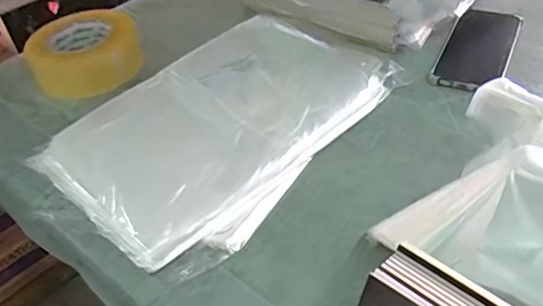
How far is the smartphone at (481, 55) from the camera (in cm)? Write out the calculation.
Opposite edges: (488, 10), (460, 89)
Real size parallel to the image plane ≈ 10.4 cm
Apparent size = √((488 - 460)² + (89 - 10)²) = 84 px
Focal length ≈ 530 px
Depth = focal length · real size / apparent size = 530 · 10.4 / 84 = 65.6 cm
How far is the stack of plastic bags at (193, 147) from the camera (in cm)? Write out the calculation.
Opposite edges: (344, 46), (133, 262)
Real size parallel to the image plane ≈ 32.8 cm
Apparent size = √((344 - 133)² + (262 - 46)²) = 302 px
Depth = focal length · real size / apparent size = 530 · 32.8 / 302 = 57.6 cm
